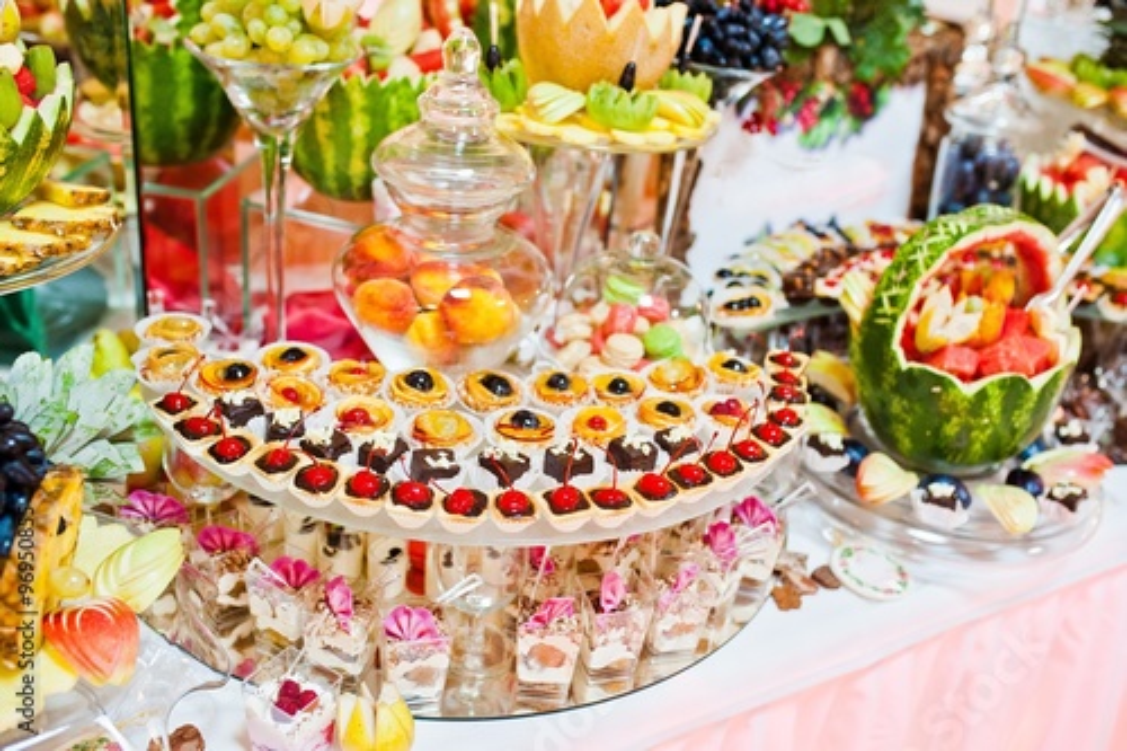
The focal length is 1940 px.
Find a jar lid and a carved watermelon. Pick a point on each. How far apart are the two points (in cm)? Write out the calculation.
Jar lid: at (454, 147), depth ≈ 163.4 cm
Carved watermelon: at (963, 343), depth ≈ 180.1 cm
Offset in the image plane ≈ 49.1 cm
Depth offset = 180.1 - 163.4 = 16.7 cm
Straight-line distance = √(offset in the image plane² + depth offset²) = √(49.1² + 16.7²) = 51.9 cm
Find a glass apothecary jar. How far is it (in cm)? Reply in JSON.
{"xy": [447, 237], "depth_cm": 169.1}
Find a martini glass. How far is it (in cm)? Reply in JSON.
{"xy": [273, 140], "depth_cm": 182.7}
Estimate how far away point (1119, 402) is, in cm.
209.7
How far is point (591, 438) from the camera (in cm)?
157.0
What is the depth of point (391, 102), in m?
1.925
